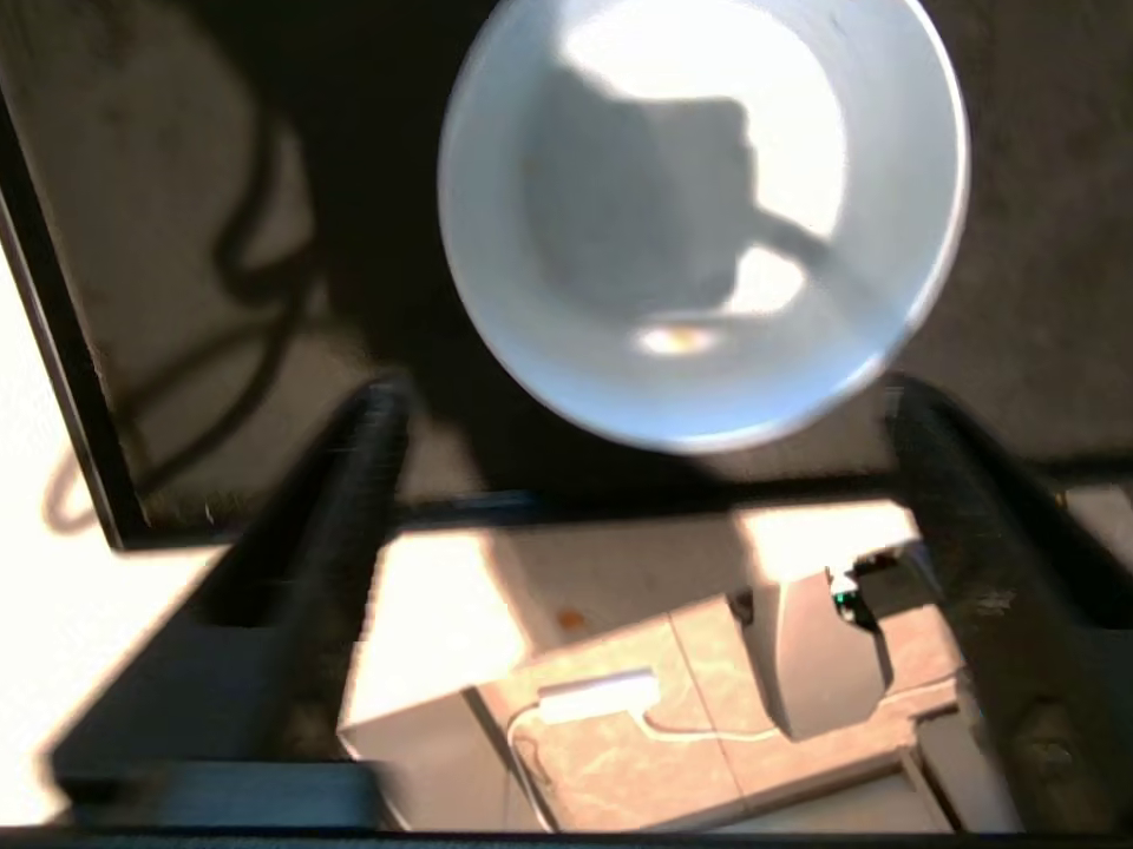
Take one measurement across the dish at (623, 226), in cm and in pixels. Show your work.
True span: about 12.2 cm
Edge pixels: (440, 226), (961, 226)
Span in pixels = 961 - 440 = 521 px
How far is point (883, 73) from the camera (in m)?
0.180
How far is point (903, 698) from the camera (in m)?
1.607
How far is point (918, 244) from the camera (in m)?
0.187
